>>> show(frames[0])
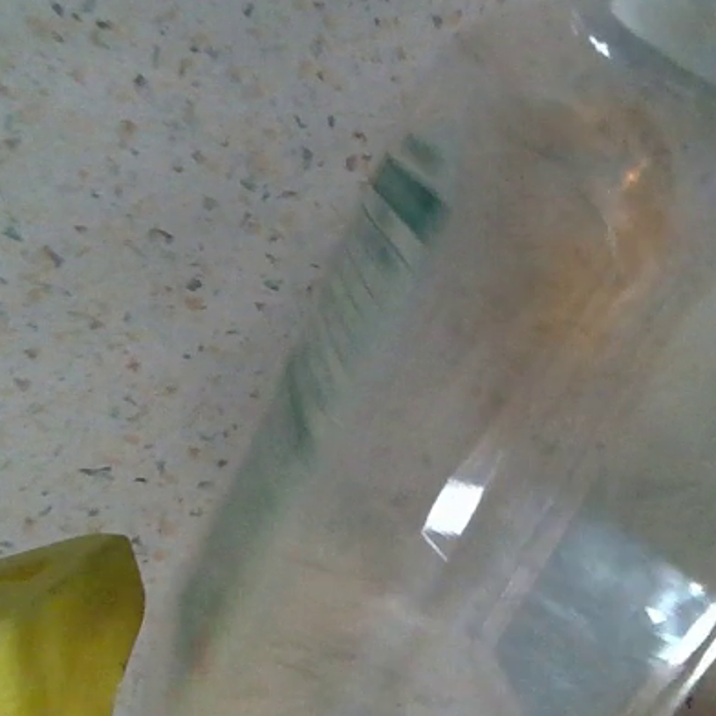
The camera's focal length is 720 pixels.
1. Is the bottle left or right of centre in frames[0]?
Right.
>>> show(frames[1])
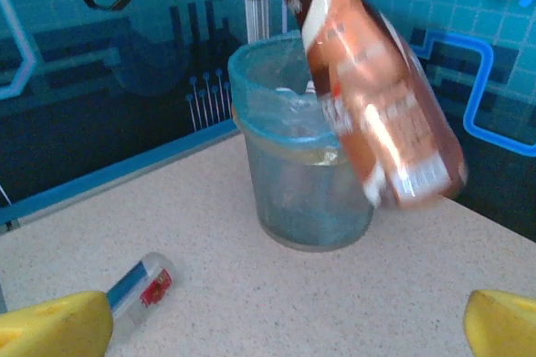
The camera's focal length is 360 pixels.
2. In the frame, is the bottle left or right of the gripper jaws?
Right.
